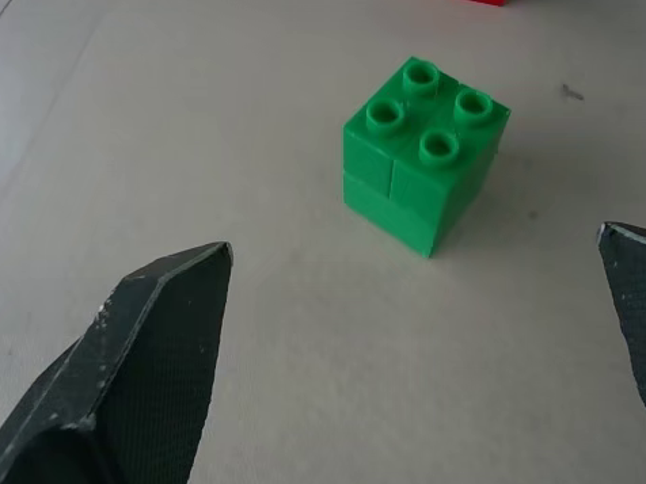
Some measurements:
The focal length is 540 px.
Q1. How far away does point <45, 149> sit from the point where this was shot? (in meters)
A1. 0.182 meters

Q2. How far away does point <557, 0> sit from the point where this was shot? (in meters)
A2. 0.195 meters

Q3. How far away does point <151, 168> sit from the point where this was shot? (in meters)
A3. 0.175 meters

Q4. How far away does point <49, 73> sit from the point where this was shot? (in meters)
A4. 0.198 meters

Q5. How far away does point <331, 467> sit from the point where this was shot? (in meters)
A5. 0.131 meters

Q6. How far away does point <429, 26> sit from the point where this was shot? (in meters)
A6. 0.193 meters

